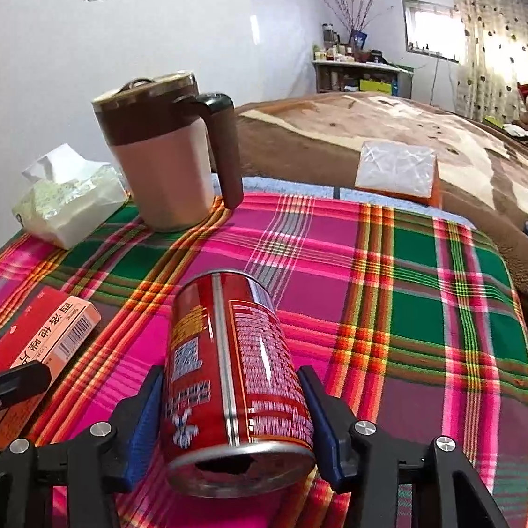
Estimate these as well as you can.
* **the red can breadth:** 0.046 metres
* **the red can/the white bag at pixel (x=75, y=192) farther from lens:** The white bag
